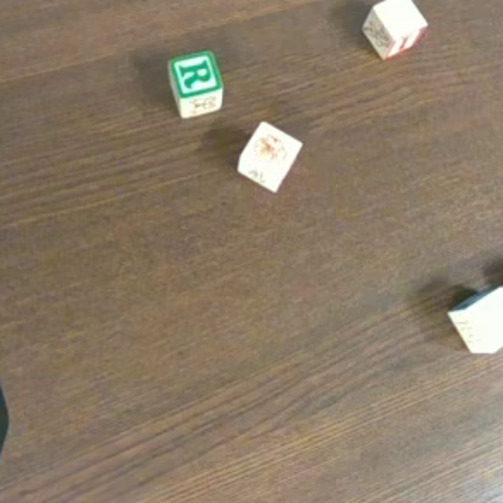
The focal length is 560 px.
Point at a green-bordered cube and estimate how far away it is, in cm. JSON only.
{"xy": [195, 71], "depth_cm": 36.8}
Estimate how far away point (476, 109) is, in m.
0.423
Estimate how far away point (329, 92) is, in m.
0.411
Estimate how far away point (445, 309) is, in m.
0.375
